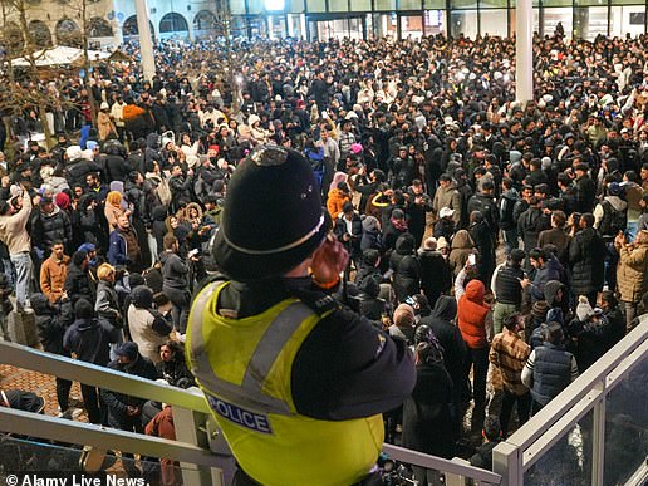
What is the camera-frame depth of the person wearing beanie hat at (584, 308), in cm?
752.3
